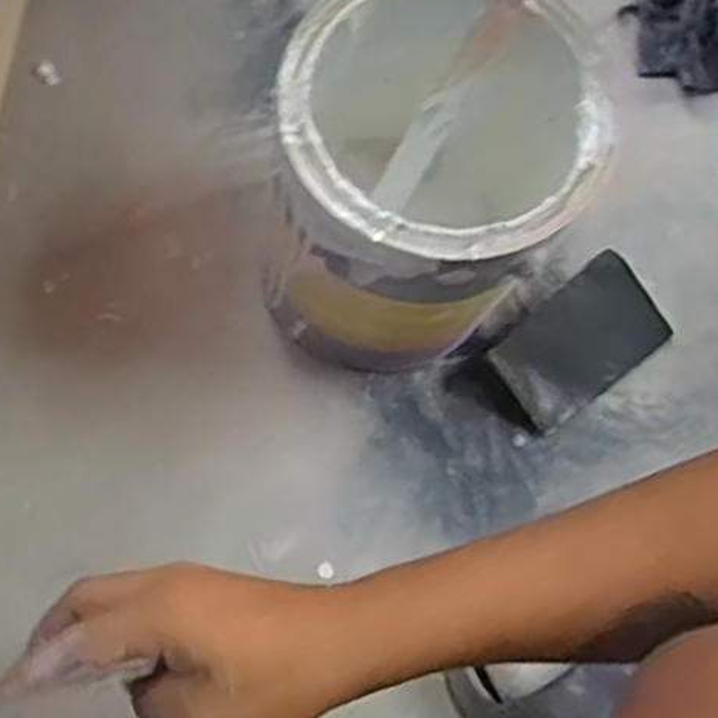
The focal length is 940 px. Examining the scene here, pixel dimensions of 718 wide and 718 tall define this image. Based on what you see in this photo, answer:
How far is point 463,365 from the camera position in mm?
668

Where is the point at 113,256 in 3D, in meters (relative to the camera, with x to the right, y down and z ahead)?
(-0.173, -0.073, 0.642)

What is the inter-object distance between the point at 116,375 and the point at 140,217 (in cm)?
11.6

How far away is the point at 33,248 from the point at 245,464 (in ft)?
0.700

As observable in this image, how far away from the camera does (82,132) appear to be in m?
0.672

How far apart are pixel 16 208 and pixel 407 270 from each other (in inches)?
12.75

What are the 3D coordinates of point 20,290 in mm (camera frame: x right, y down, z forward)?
(-235, -48, 626)

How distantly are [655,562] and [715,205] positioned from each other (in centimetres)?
42.0

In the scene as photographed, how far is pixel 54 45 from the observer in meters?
0.684

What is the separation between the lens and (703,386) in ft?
2.293

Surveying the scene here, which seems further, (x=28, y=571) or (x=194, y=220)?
(x=194, y=220)

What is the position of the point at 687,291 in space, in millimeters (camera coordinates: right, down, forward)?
(226, -48, 727)

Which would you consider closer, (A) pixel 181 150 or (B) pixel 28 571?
(B) pixel 28 571

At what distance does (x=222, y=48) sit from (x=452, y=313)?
0.308m

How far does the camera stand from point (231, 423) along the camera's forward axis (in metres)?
0.635

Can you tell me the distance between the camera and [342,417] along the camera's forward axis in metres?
0.647

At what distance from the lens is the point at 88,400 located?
0.618 m

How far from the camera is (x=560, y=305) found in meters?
0.660

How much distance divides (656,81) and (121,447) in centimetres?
47.2

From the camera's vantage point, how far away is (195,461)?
0.627 metres
